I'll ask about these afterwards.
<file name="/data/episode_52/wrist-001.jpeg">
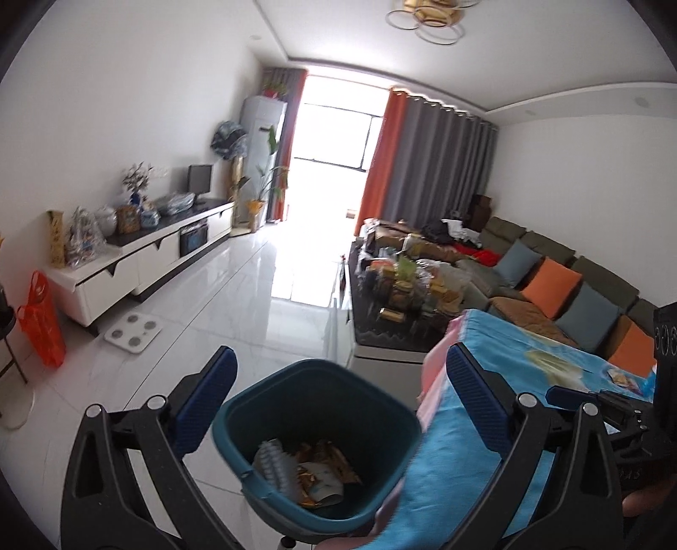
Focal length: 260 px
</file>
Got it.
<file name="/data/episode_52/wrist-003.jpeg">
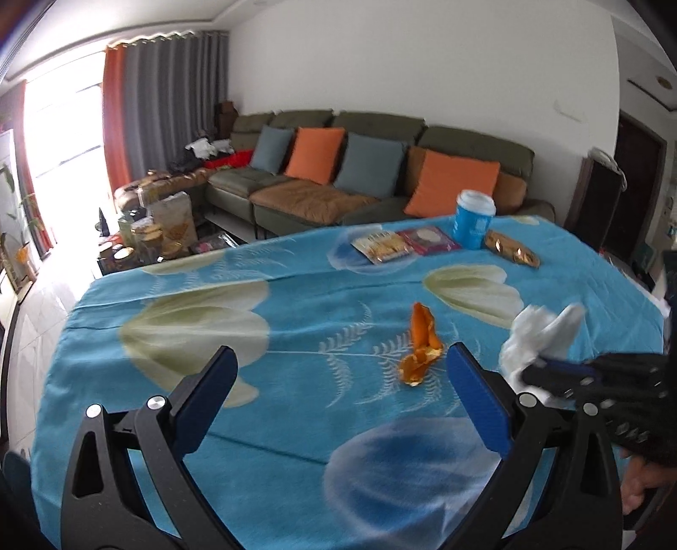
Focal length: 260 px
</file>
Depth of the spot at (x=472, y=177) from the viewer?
roughly 1.15 m
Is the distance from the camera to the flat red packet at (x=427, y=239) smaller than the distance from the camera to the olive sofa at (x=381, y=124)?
yes
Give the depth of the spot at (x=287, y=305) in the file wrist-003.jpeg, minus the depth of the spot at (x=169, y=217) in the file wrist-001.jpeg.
-1.46 m
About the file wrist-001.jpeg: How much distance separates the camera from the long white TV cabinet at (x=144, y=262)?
roughly 1.32 m
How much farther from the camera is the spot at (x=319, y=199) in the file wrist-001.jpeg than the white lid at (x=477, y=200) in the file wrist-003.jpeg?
3.59 m
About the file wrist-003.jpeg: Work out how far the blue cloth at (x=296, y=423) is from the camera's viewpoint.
roughly 0.15 m
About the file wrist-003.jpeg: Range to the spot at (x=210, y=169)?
roughly 2.04 m
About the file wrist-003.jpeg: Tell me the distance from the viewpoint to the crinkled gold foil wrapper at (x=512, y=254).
roughly 0.33 m
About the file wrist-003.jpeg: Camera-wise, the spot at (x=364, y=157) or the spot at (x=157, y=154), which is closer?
the spot at (x=364, y=157)
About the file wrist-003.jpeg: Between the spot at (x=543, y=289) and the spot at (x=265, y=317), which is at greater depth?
the spot at (x=543, y=289)
